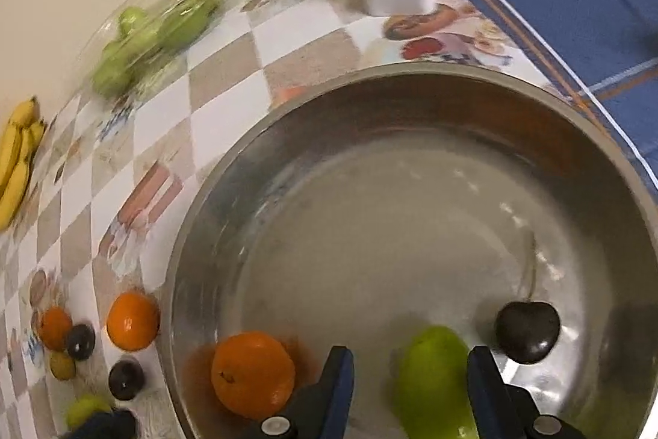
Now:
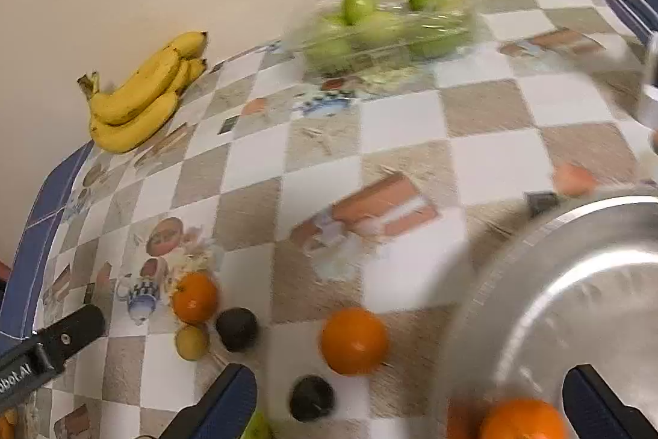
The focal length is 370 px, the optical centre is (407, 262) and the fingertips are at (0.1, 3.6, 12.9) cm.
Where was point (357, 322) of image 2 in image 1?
[124, 305]
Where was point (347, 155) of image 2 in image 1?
[125, 163]
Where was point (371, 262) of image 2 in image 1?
[144, 249]
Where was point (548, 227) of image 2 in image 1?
[227, 161]
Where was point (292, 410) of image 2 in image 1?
[114, 394]
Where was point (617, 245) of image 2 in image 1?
[321, 146]
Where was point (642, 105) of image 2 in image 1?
out of view
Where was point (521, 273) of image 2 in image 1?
[218, 213]
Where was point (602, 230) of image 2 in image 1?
[294, 138]
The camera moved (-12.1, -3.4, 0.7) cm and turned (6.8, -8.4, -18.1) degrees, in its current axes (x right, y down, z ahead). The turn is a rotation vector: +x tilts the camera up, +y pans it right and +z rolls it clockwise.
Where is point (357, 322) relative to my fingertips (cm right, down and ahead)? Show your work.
In image 1: (124, 305)
Lens distortion: too large to triangulate
Depth ≈ 18.5 cm
Right of the camera = (x − centre x) × depth ÷ focal length = (357 − 407) × 18.5 ÷ 370 = -2.5 cm
Down from the camera = (y − centre y) × depth ÷ focal length = (322 − 262) × 18.5 ÷ 370 = 3.0 cm
From the fingertips = (right, down, depth) − fingertips = (-2.5, 3.0, 18.5) − (0.1, 3.6, 12.9) = (-2.6, -0.6, 5.6) cm
Is that point where the fingertips would close? no
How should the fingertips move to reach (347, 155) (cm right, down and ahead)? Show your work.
In image 1: (125, 163)
Lens distortion: too large to triangulate
Depth ≈ 27.1 cm
Right of the camera ≈ -4.6 cm
Down from the camera ≈ -8.2 cm
From the fingertips = (right, down, depth) − fingertips = (-4.6, -8.2, 27.1) − (0.1, 3.6, 12.9) = (-4.7, -11.8, 14.2) cm
Is that point where the fingertips would close? no
